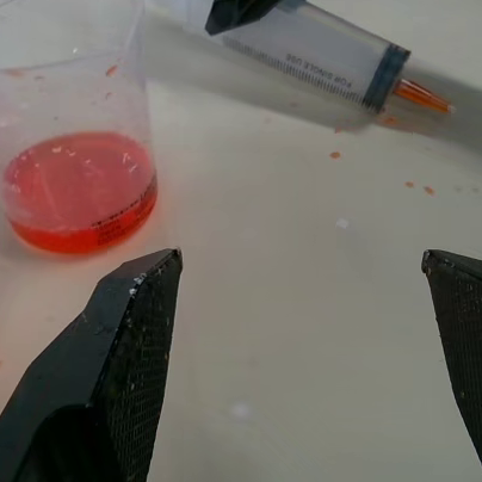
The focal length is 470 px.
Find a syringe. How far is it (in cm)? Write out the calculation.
Position in the image: (309, 44)
Edge pixels: (283, 72), (314, 6)
Size in the image = √((314 − 283)² + (72 − 6)²) = 73 px
Real size ≈ 4.0 cm
Distance from the camera = focal length × real size / size in the image = 470 × 4.0 / 73 = 25.8 cm
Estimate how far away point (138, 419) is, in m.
0.07
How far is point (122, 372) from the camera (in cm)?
6.5
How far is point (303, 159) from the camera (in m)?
0.24
